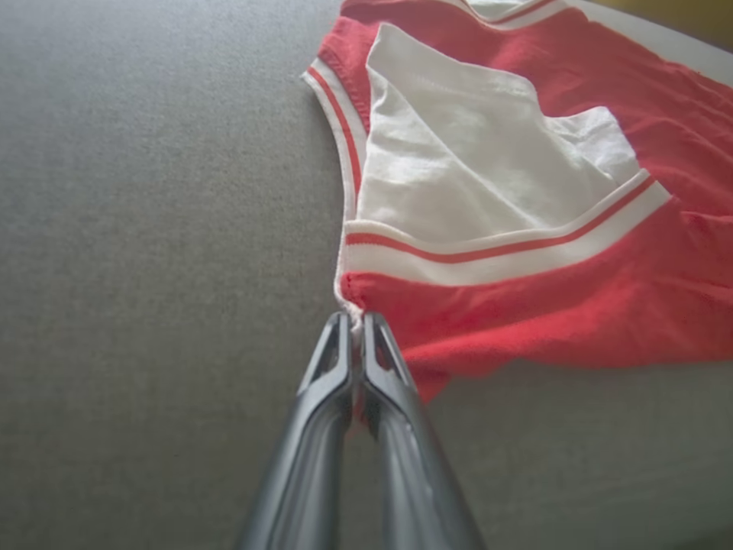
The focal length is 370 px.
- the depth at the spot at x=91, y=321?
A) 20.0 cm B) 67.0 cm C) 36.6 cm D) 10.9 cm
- D
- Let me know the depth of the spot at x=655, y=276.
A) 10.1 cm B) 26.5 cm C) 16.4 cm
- C
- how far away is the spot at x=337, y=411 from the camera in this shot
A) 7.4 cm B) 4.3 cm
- A
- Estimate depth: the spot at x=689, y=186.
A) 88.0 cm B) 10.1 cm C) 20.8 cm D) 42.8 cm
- C
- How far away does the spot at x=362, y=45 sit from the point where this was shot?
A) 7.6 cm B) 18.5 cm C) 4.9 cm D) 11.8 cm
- B
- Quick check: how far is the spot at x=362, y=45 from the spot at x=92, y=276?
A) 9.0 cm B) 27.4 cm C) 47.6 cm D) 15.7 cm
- D
